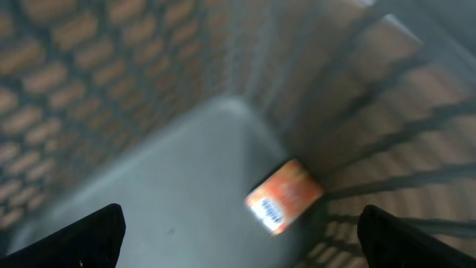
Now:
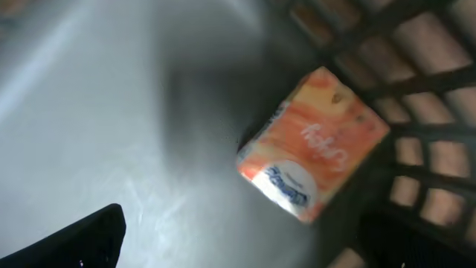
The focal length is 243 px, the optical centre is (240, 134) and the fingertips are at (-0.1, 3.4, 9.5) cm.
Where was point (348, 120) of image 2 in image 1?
[303, 184]
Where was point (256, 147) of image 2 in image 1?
[256, 191]
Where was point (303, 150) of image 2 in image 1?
[279, 194]
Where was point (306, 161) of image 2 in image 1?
[281, 200]
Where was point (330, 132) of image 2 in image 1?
[293, 188]
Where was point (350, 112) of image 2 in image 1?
[304, 181]
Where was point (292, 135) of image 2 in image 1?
[274, 187]
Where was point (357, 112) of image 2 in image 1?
[307, 181]
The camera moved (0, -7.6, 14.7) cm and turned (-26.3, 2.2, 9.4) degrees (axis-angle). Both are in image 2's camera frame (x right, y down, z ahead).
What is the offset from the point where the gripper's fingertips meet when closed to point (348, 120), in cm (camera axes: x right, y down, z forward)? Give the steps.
Same point in image 1: (303, 184)
Lens distortion: small
With the camera's turn undone = (303, 184) rotated by (26.3, -2.2, -9.4) degrees = (292, 60)
Disparity in y = 60 − 120 = -60 px
Pixels from centre = 60 − 134 = -74 px
Depth = (focal length × move down − pixels from centre × move ahead) / disparity = (243 × (-7.6) − (-74) × 14.7) / (-60) = (-1846.8 − (-1087.8)) / (-60) = -759 / (-60) = 12.7 cm
Right of the camera = (x − centre x) × depth / focal length = (348 − 240) × 12.7 / 243 = 5.6 cm
Down from the camera = (y − centre y) × depth / focal length = (120 − 134) × 12.7 / 243 = -0.7 cm
From the fingertips = (right, down, depth) − fingertips = (5.6, -0.7, 12.7) − (-0.1, 3.4, 9.5) = (5.7, -4.1, 3.2) cm
If I closed now, would that point be between the fingertips? no
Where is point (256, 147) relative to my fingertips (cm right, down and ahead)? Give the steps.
Same point in image 1: (256, 191)
Lens distortion: small
With the camera's turn undone = (256, 191) rotated by (26.3, -2.2, -9.4) degrees = (246, 75)
Disparity in y = 75 − 147 = -72 px
Pixels from centre = 75 − 134 = -59 px
Depth = (focal length × move down − pixels from centre × move ahead) / disparity = (243 × (-7.6) − (-59) × 14.7) / (-72) = (-1846.8 − (-867.3)) / (-72) = -979.5 / (-72) = 13.6 cm
Right of the camera = (x − centre x) × depth / focal length = (256 − 240) × 13.6 / 243 = 0.9 cm
Down from the camera = (y − centre y) × depth / focal length = (147 − 134) × 13.6 / 243 = 0.7 cm
From the fingertips = (right, down, depth) − fingertips = (0.9, 0.7, 13.6) − (-0.1, 3.4, 9.5) = (1.0, -2.7, 4.1) cm
If I closed now, would that point be between the fingertips? no
